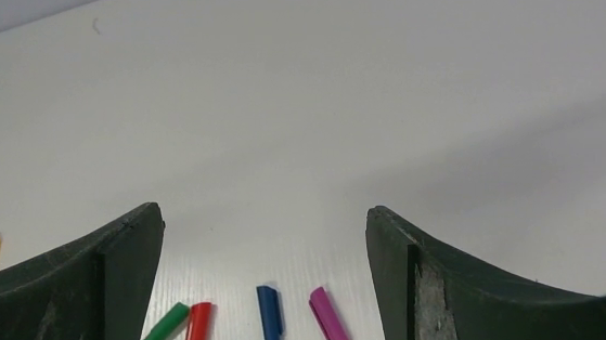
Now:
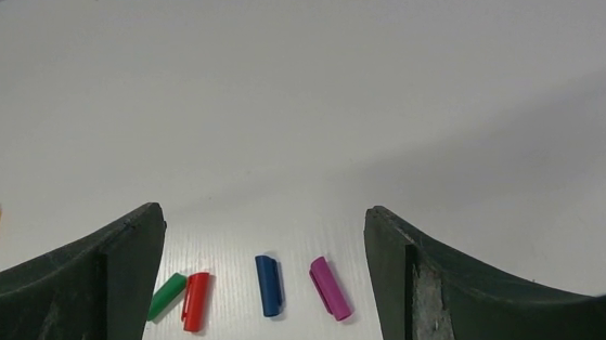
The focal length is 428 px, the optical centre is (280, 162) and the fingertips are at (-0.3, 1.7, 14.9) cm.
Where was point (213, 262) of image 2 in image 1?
[215, 292]
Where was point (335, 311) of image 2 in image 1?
out of view
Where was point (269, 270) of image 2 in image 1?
[270, 300]
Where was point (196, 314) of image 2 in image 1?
out of view
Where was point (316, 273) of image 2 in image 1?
[315, 303]
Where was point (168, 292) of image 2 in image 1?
[170, 322]
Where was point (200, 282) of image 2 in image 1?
[202, 311]
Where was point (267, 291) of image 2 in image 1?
[268, 321]
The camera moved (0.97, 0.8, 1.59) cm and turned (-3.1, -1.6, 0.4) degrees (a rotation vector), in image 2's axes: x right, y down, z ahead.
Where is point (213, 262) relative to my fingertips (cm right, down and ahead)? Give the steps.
Same point in image 1: (215, 292)
Lens distortion: small
With the camera's turn undone = (215, 292) rotated by (3.1, 1.6, -0.4) degrees = (229, 267)
Shift in x = 229 - 213 = 16 px
Pixels from centre = 229 - 280 = -51 px
Depth = (focal length * move right - pixels from centre * move ahead) / shift = (428 * 0.97 - (-51) * 1.59) / 16 = (415.16 - (-81.09)) / 16 = 496.25 / 16 = 31.0 cm
Right of the camera = (x - centre x) * depth / focal length = (213 - 280) * 31.0 / 428 = -4.9 cm
Down from the camera = (y - centre y) * depth / focal length = (262 - 162) * 31.0 / 428 = 7.2 cm
Offset = (right, down, depth) - fingertips = (-4.9, 7.2, 31.0) - (-0.3, 1.7, 14.9) = (-4.6, 5.5, 16.1) cm
Between the fingers? no
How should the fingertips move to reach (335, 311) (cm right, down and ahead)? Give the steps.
Same point in image 1: out of view, so can't triangulate
Depth by eye: about 27.1 cm
Right of the camera = (x - centre x) * depth / focal length = (335 - 280) * 27.1 / 428 = 3.5 cm
Down from the camera = (y - centre y) * depth / focal length = (311 - 162) * 27.1 / 428 = 9.4 cm
Offset = (right, down, depth) - fingertips = (3.5, 9.4, 27.1) - (-0.3, 1.7, 14.9) = (3.8, 7.7, 12.2) cm
Between the fingers? no
